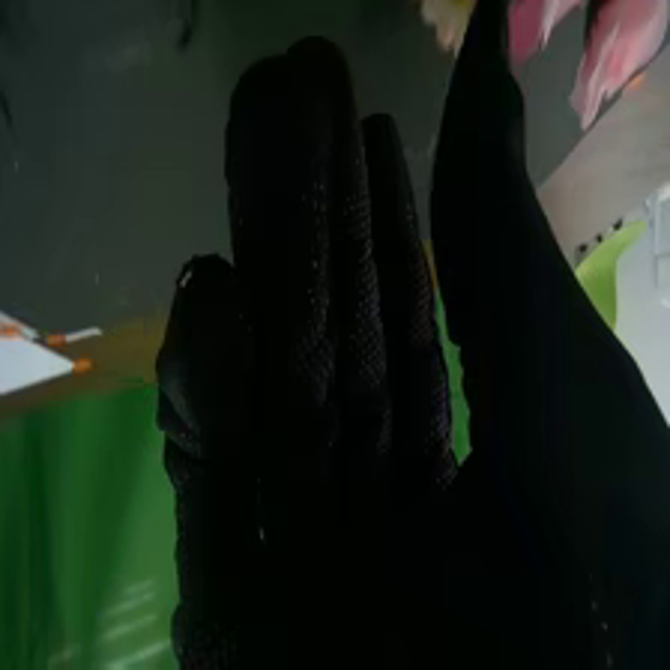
(1) Which one is farther, camera-wise: the spot at [109, 489] or the spot at [100, 234]?
Solution: spot at [109, 489]
(2) Estimate depth: the spot at [61, 201]. (in cm)
Solution: 16.1
(3) closest to cam between the spot at [34, 462] and the spot at [52, 31]?
Solution: spot at [52, 31]
